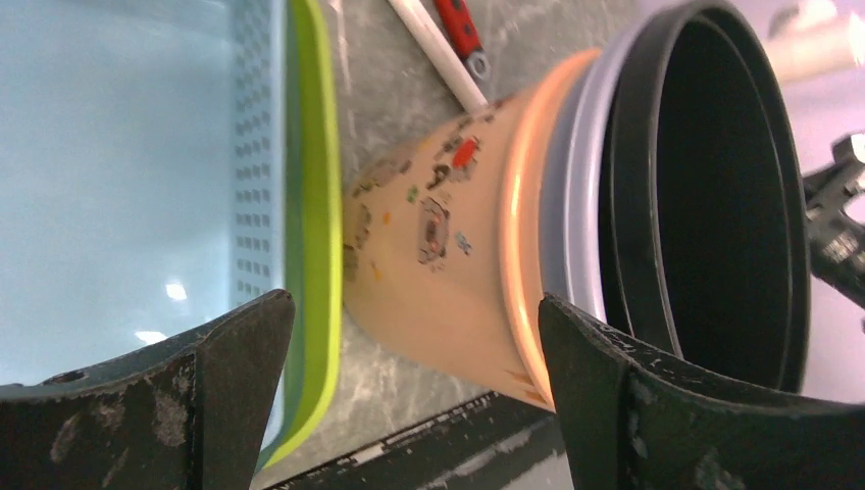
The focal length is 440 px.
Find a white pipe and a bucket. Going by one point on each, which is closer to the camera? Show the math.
White pipe: at (818, 51), depth ≈ 28.5 cm
Bucket: at (491, 216), depth ≈ 21.6 cm
Compare the depths: 21.6 < 28.5
Closer: bucket
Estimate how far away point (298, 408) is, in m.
0.30
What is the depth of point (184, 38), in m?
0.33
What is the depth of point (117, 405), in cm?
6.7
